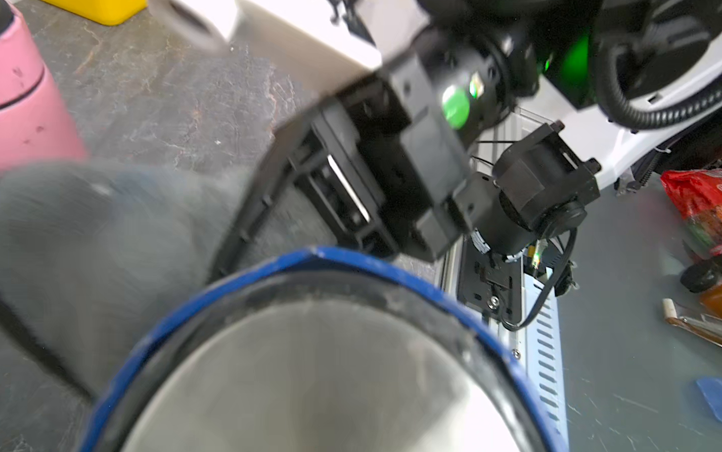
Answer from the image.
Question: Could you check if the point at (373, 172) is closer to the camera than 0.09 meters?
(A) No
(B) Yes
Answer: (A)

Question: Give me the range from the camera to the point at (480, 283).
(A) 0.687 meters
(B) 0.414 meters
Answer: (B)

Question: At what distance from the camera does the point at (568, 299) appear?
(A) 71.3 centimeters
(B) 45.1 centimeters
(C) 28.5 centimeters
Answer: (B)

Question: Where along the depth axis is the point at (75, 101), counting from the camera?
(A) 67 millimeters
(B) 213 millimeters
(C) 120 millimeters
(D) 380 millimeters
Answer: (D)

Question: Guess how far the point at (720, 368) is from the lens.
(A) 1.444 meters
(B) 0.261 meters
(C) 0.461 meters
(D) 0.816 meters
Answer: (C)

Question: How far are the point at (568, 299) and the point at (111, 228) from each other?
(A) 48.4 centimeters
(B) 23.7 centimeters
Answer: (A)

